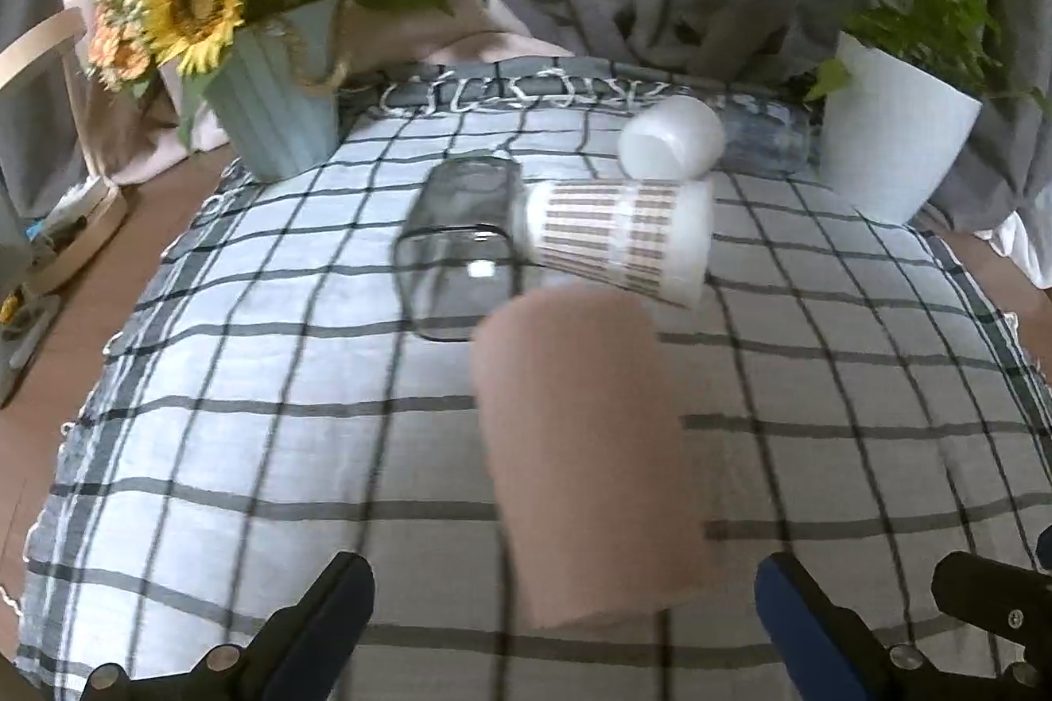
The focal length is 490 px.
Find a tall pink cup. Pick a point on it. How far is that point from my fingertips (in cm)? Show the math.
Where the fingertips would meet: pixel (565, 546), depth: about 13.1 cm
Tall pink cup: pixel (590, 454), depth: about 14.9 cm
Ahead = object depth - fingertip depth = 14.9 - 13.1 = 1.8 cm
Right of the fingertips: about 0.8 cm
Down from the fingertips: about -2.4 cm
Total distance = sqrt(ahead^2 + right^2 + down^2) = sqrt(1.8^2 + 0.8^2 + (-2.4)^2) = 3.1 cm
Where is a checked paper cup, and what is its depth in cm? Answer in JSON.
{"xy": [619, 238], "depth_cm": 23.1}
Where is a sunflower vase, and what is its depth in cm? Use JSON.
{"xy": [275, 97], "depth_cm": 28.4}
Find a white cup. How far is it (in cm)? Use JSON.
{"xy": [670, 134], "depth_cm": 29.6}
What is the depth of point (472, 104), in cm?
43.2
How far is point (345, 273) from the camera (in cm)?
27.7
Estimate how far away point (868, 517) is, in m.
0.196
